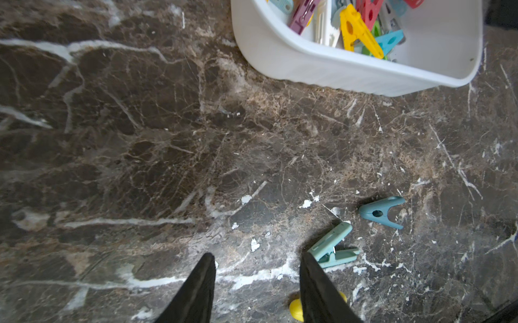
> I need the approach-axis distance from the fingertips to the teal clothespin at (330, 258).
~5.2 centimeters.
> Alignment to the yellow clothespin at (355, 30), two components please: lateral and vertical.
Right by 9.2 centimeters; up by 11.4 centimeters.
> to reach the red clothespin at (369, 15) the gripper should move how much each direction in its frame
Right by 11.4 centimeters; up by 12.9 centimeters; forward by 16.2 centimeters.
> Figure out the three-component gripper-frame offset to the storage box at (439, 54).
Right by 20.2 centimeters; up by 9.7 centimeters; forward by 16.5 centimeters.
